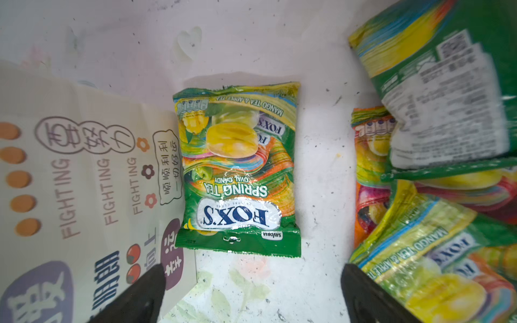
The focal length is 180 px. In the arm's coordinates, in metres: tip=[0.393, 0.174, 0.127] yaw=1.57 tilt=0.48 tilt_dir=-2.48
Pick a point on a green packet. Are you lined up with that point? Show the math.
Green packet: at (237, 122)
Where the gripper would land: (278, 217)
Error right in the image: about -0.038 m
Error up in the image: about 0.086 m
Image right, in the arm's axes = (cos(yaw), sin(yaw)) = (cos(1.57), sin(1.57)) = (0.001, 1.000)
Image up, in the arm's axes = (-sin(yaw), cos(yaw)) = (-1.000, 0.001)
Move = error right * image right + error up * image up = -0.038 * (0.001, 1.000) + 0.086 * (-1.000, 0.001) = (-0.086, -0.038) m
Target = tip + move = (0.393, 0.174) + (-0.086, -0.038) = (0.307, 0.136) m
Distance to move = sqrt((-0.086)^2 + (-0.038)^2) = 0.094 m
Lined up (within 0.02 m)? 0.094 >= 0.02, so no
